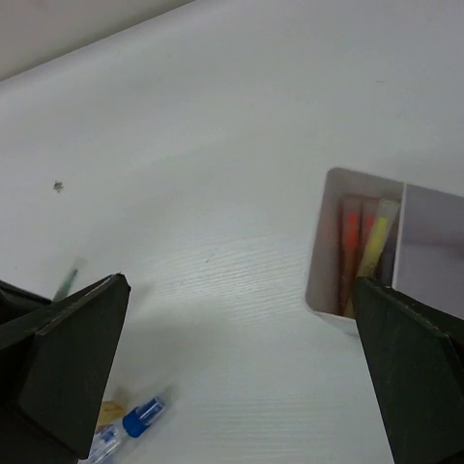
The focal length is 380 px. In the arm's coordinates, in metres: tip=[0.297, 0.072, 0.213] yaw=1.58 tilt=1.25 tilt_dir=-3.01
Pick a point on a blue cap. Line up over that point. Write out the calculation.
Blue cap: at (136, 422)
Going straight down, the gripper lands at: (325, 336)
Error right in the image ≈ -0.174 m
Error up in the image ≈ -0.073 m
Image right, in the arm's axes = (cos(yaw), sin(yaw)) = (cos(1.58), sin(1.58)) = (-0.009, 1.000)
Image up, in the arm's axes = (-sin(yaw), cos(yaw)) = (-1.000, -0.009)
Move = error right × image right + error up × image up = -0.174 × (-0.009, 1.000) + (-0.073) × (-1.000, -0.009) = (0.075, -0.173) m
Target = tip + move = (0.297, 0.072) + (0.075, -0.173) = (0.372, -0.101) m
Length of the move = √(0.075² + (-0.173)²) = 0.189 m
Already lined up (within 0.02 m)? 0.189 ≥ 0.02, so no
